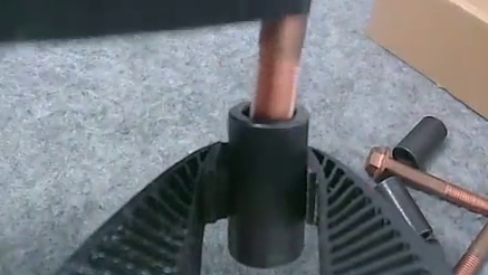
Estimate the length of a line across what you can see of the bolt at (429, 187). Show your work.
Physical span ≈ 7.5 cm
Endpoints: (367, 156), (487, 216)
Span in pixels = sqrt((487 - 367)^2 + (216 - 156)^2) = 134 px
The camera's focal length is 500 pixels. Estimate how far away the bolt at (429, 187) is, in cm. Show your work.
Depth = focal length * physical span / span in pixels = 500 * 7.5 / 134 = 28.0 cm
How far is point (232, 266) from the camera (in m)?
0.251
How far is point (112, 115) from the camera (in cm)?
29.7
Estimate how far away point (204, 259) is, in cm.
25.1
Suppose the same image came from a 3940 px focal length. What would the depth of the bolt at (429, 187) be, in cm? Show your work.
Depth = focal length * physical span / span in pixels = 3940 * 7.5 / 134 = 220.5 cm
